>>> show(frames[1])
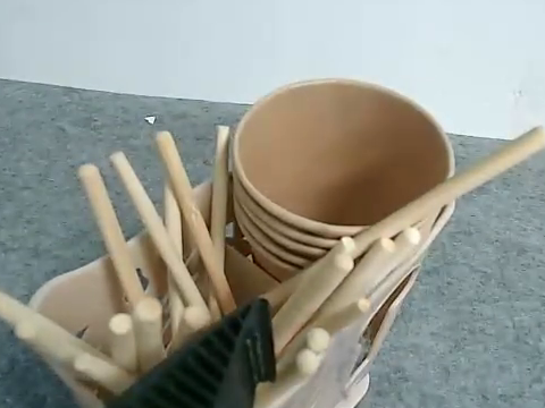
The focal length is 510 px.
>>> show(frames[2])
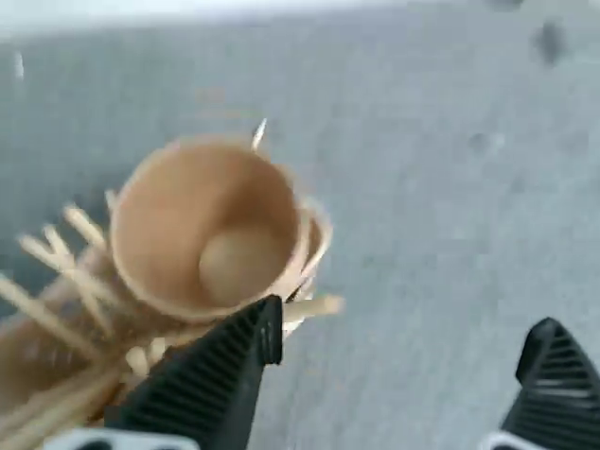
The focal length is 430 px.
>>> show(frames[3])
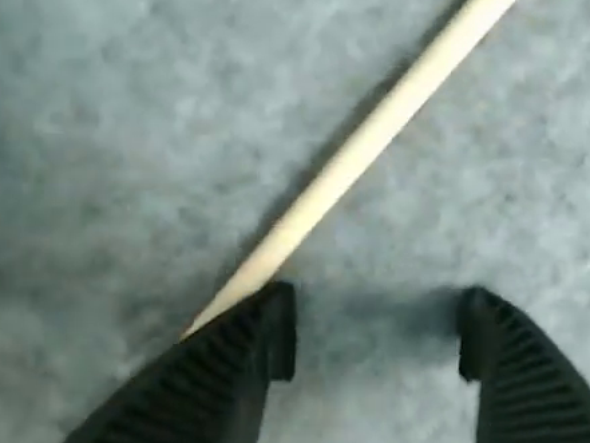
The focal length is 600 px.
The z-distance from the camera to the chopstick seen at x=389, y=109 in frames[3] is 10 centimetres.
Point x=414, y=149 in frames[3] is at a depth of 10 centimetres.
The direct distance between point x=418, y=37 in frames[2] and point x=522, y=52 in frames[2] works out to 11 centimetres.
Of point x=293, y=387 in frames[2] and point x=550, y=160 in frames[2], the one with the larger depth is point x=550, y=160 in frames[2].
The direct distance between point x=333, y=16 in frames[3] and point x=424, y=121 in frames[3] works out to 2 centimetres.
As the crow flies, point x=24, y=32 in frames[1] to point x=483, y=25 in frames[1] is 42 centimetres.
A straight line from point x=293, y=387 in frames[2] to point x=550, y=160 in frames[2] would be 30 centimetres long.
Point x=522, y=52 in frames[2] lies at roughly 44 centimetres from the camera.
